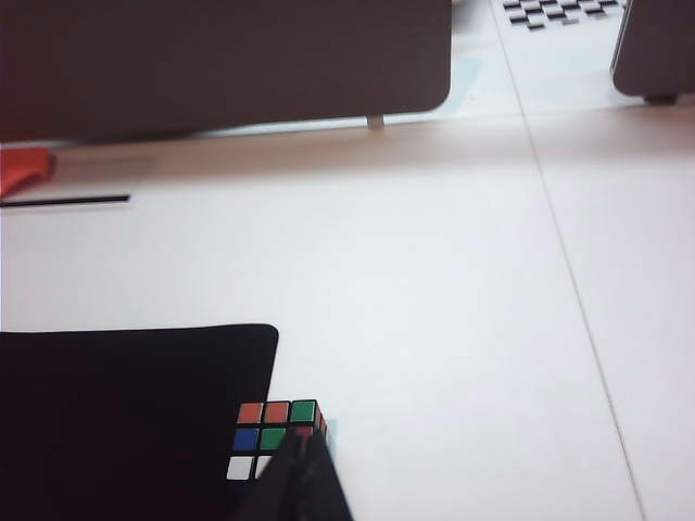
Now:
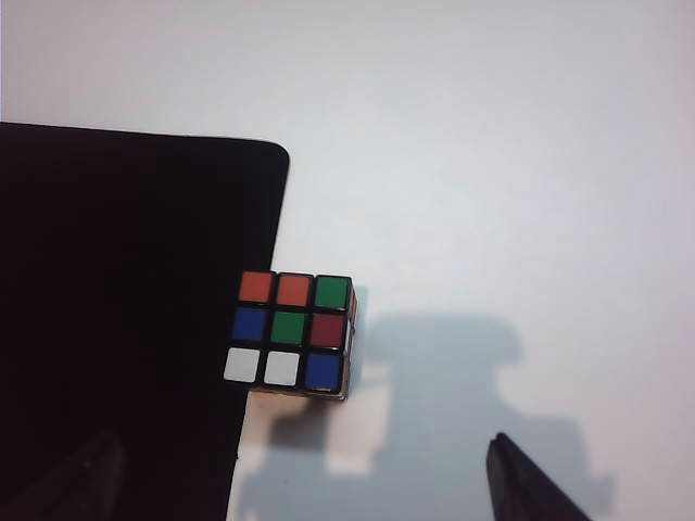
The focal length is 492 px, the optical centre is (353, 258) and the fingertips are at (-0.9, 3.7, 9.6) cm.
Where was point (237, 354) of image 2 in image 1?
[236, 461]
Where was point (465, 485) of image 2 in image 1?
out of view
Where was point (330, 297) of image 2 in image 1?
[302, 414]
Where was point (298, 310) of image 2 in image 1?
[278, 426]
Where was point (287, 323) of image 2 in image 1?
[271, 435]
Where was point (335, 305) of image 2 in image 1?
[305, 419]
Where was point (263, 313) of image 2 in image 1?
[255, 430]
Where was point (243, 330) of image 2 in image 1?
[241, 444]
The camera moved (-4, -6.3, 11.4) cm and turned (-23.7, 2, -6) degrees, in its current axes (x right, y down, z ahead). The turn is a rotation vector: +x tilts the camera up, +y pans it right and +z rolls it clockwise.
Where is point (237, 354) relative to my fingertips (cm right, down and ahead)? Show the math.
In image 1: (236, 461)
Lens distortion: small
With the camera's turn undone = (236, 461) rotated by (23.7, -2, 6) degrees = (218, 235)
Disparity in y = 235 − 354 = -119 px
Pixels from centre = 235 − 258 = -23 px
Depth = (focal length × move down − pixels from centre × move ahead) ÷ disparity = (492 × (-6.3) − (-23) × 11.4) ÷ (-119) = (-3099.6 − (-262.2)) ÷ (-119) = -2837.4 ÷ (-119) = 23.8 cm
Right of the camera = (x − centre x) × depth ÷ focal length = (237 − 353) × 23.8 ÷ 492 = -5.6 cm
Down from the camera = (y − centre y) × depth ÷ focal length = (354 − 258) × 23.8 ÷ 492 = 4.6 cm
Offset = (right, down, depth) − fingertips = (-5.6, 4.6, 23.8) − (-0.9, 3.7, 9.6) = (-4.7, 0.9, 14.2) cm
Between the fingers? no
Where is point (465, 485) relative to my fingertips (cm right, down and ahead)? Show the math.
In image 1: out of view, so can't triangulate
Depth ≈ 26.4 cm
Right of the camera = (x − centre x) × depth ÷ focal length = (465 − 353) × 26.4 ÷ 492 = 6.0 cm
Down from the camera = (y − centre y) × depth ÷ focal length = (485 − 258) × 26.4 ÷ 492 = 12.2 cm
Offset = (right, down, depth) − fingertips = (6.0, 12.2, 26.4) − (-0.9, 3.7, 9.6) = (6.9, 8.5, 16.8) cm
Between the fingers? no
